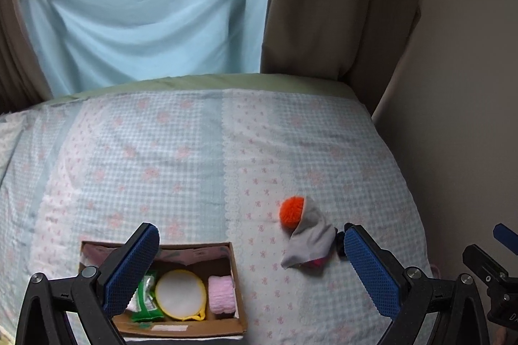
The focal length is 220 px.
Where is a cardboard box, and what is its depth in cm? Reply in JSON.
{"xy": [215, 325], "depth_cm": 31.0}
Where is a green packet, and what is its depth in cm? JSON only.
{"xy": [144, 306], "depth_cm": 32.7}
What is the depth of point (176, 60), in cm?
95.4
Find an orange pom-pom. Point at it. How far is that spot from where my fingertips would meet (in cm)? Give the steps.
Where the fingertips would meet: pixel (252, 220), depth ≈ 13.1 cm
Orange pom-pom: pixel (291, 209), depth ≈ 46.4 cm
Ahead = object depth - fingertip depth = 46.4 - 13.1 = 33.3 cm
Right of the fingertips ≈ 8.3 cm
Down from the fingertips ≈ 6.5 cm
Straight-line distance = sqrt(ahead^2 + right^2 + down^2) = sqrt(33.3^2 + 8.3^2 + 6.5^2) = 34.9 cm
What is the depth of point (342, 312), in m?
0.370
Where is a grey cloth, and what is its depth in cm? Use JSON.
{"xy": [311, 241], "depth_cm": 43.4}
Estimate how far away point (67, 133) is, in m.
0.606
